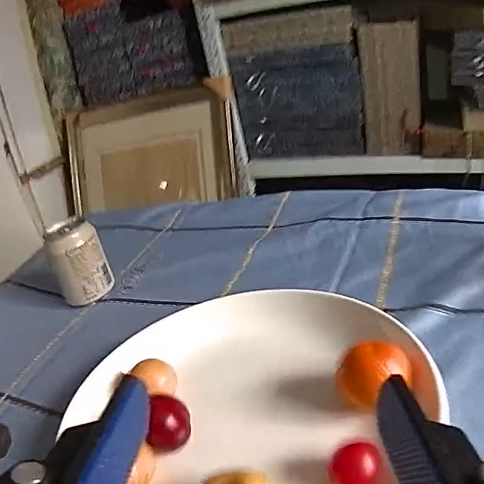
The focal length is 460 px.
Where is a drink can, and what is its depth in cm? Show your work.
Pixel: (79, 259)
Edges: (62, 221), (94, 303)
Apparent size = √((94 - 62)² + (303 - 221)²) = 88 px
True size ≈ 9.8 cm
Depth = focal length × true size / apparent size = 460 × 9.8 / 88 = 51.2 cm
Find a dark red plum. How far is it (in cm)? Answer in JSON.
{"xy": [169, 423], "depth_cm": 27.8}
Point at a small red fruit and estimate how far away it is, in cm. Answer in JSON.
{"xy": [356, 465], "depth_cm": 23.0}
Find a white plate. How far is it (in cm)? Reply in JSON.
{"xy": [262, 339], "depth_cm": 37.5}
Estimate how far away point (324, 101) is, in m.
1.278
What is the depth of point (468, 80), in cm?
107.3
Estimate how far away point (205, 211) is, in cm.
65.0
